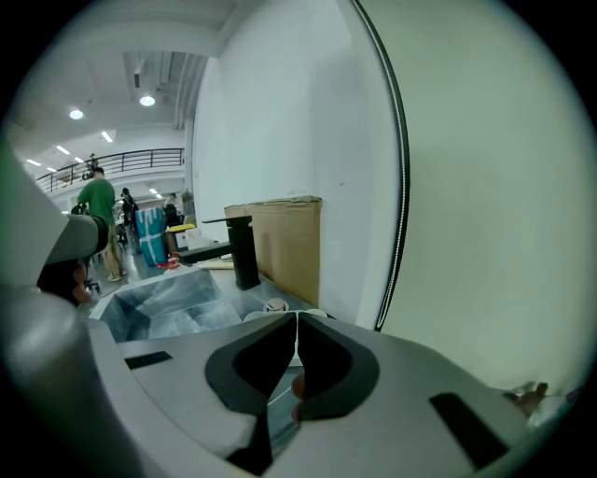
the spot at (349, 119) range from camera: 17.1 cm.
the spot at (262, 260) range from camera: 43.3 cm.
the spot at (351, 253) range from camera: 21.9 cm.
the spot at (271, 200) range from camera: 34.4 cm.
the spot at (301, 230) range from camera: 27.7 cm.
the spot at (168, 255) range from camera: 192.7 cm.
